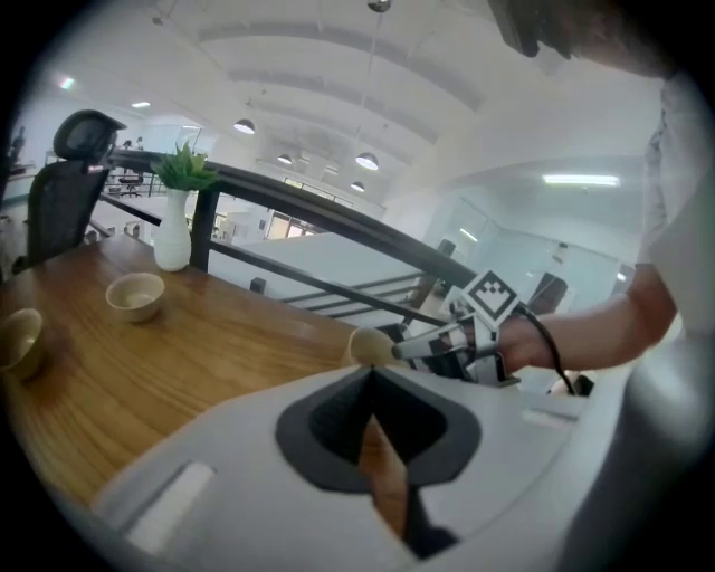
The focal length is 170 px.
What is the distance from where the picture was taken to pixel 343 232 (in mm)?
486

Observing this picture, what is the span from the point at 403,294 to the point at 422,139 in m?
3.89

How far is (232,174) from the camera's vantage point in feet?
1.17

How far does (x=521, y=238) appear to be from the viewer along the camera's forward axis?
109.61 inches

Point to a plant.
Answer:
(172,229)

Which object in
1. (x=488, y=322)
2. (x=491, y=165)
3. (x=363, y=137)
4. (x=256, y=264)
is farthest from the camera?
(x=363, y=137)

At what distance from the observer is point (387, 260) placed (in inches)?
86.87

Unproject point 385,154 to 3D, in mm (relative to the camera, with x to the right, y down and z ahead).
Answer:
(612, -4090, 4559)

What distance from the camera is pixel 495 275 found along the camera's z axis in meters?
0.21

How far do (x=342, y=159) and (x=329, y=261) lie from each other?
565.8 centimetres

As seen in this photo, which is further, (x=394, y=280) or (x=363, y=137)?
(x=363, y=137)

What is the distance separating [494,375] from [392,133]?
5276 mm

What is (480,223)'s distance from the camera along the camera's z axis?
3335 millimetres

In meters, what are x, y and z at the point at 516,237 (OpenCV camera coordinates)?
(3.270, -1.017, 2.895)

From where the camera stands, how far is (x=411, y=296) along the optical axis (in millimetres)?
2403

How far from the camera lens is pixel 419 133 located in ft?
10.35

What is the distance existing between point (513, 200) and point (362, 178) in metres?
5.17

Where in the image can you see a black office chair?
(67, 184)

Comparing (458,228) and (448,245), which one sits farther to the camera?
(458,228)
